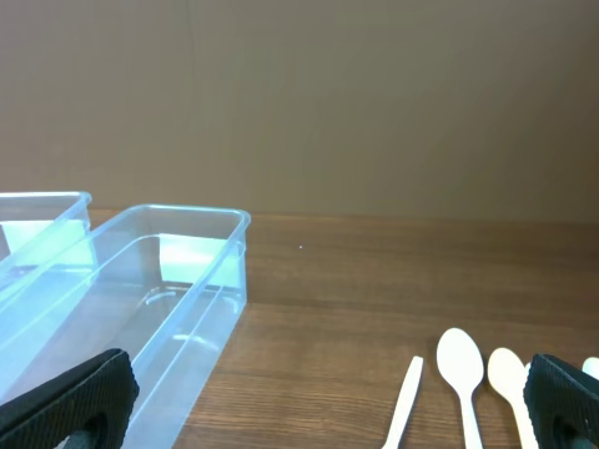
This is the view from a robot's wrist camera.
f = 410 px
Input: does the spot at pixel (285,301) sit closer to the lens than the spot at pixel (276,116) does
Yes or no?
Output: yes
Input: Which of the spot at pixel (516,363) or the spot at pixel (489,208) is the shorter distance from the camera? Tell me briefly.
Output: The closer one is the spot at pixel (516,363).
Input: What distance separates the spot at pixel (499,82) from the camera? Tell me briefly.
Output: Around 51.8 cm.
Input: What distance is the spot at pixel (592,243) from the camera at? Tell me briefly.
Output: The depth is 53.3 cm.
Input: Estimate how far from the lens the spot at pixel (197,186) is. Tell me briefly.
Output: The spot at pixel (197,186) sits about 64.9 cm away.
